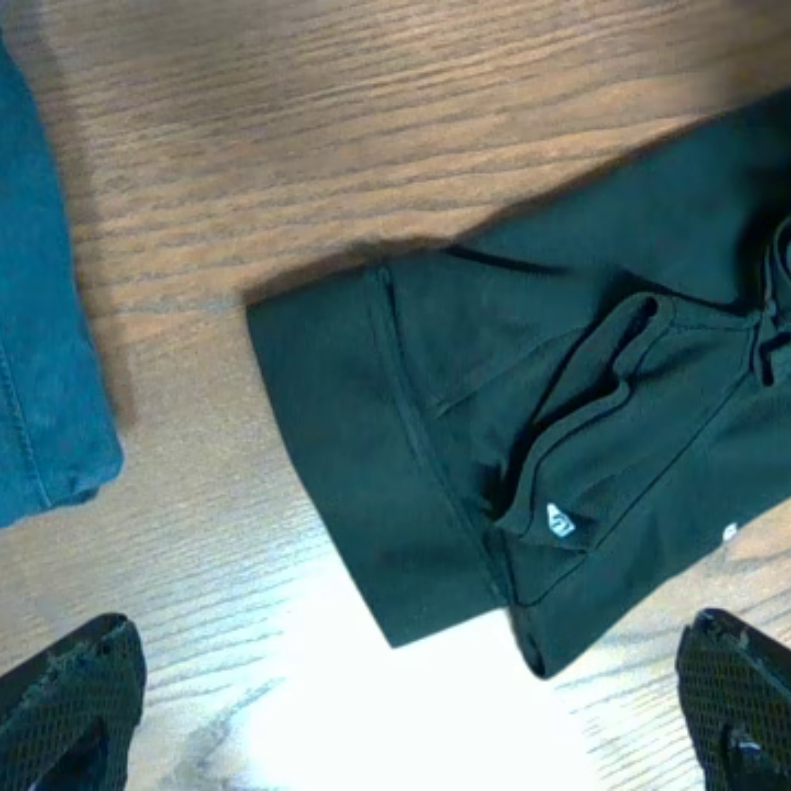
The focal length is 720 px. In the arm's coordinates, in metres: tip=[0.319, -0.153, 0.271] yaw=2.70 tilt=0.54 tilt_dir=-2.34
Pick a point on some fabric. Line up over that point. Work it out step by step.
Fabric: pixel (572, 385)
Where the gripper would land: (310, 490)
Error right in the picture ≈ 0.132 m
Error up in the picture ≈ 0.055 m
Picture right, in the arm's axes = (cos(yaw), sin(yaw)) = (cos(2.70), sin(2.70)) = (-0.904, 0.427)
Picture up, in the arm's axes = (-sin(yaw), cos(yaw)) = (-0.427, -0.904)
Move = error right × picture right + error up × picture up = 0.132 × (-0.904, 0.427) + 0.055 × (-0.427, -0.904) = (-0.143, 0.007) m
Goal = tip + move = (0.319, -0.153) + (-0.143, 0.007) = (0.176, -0.146) m
Length of the move = √((-0.143)² + 0.007²) = 0.143 m
Already lined up (within 0.02 m)? 0.143 ≥ 0.02, so no
